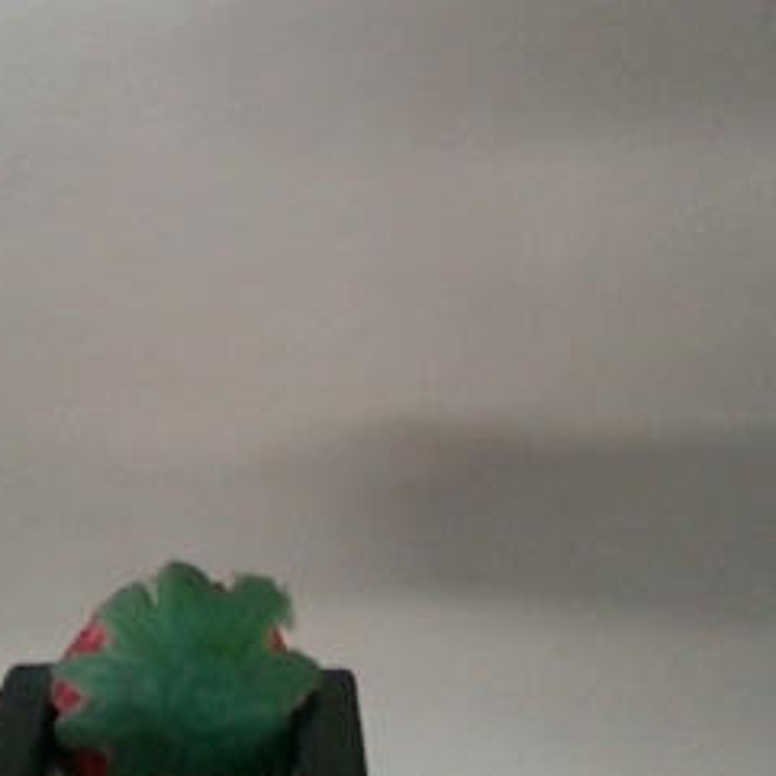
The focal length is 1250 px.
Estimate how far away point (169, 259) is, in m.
0.21
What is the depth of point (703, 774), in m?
0.22
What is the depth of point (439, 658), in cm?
22.5
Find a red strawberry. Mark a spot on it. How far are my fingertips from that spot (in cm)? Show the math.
Where the fingertips would meet: pixel (186, 742), depth ≈ 16.4 cm
Red strawberry: pixel (178, 687), depth ≈ 13.9 cm
Forward = object depth - fingertip depth = 13.9 - 16.4 = -2.5 cm
Right of the fingertips ≈ 0.1 cm
Down from the fingertips ≈ -1.5 cm
Total distance = √(forward² + right² + down²) = √((-2.5)² + 0.1² + (-1.5)²) = 2.9 cm
